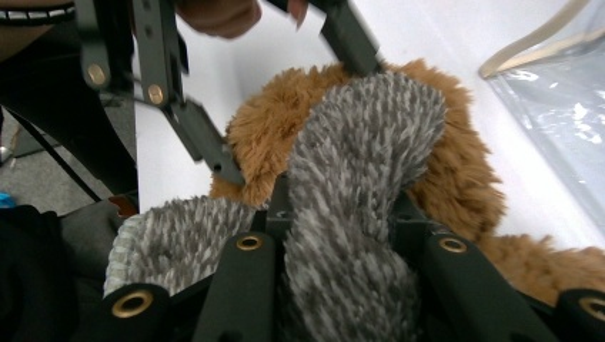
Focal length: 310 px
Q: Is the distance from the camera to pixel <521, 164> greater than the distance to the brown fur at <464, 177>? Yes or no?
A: Yes
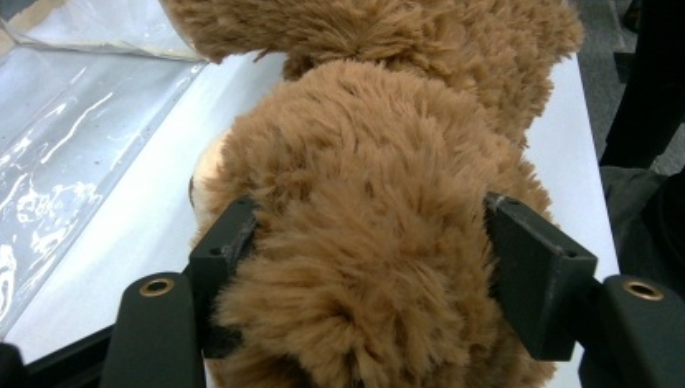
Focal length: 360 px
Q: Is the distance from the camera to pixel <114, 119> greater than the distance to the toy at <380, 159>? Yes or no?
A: Yes
